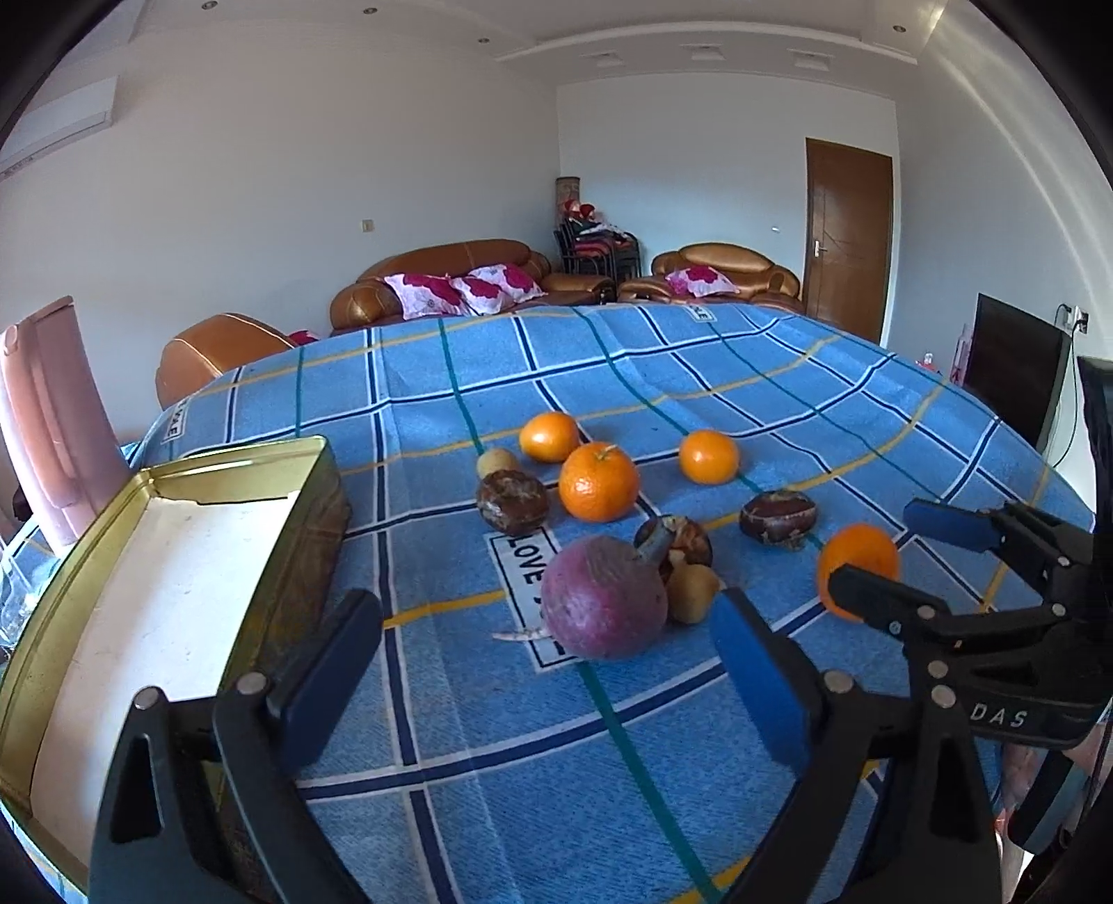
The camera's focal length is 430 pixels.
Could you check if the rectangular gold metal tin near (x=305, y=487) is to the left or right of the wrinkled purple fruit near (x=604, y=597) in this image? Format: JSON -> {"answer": "left"}
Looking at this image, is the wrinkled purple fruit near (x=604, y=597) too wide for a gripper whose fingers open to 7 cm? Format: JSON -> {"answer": false}
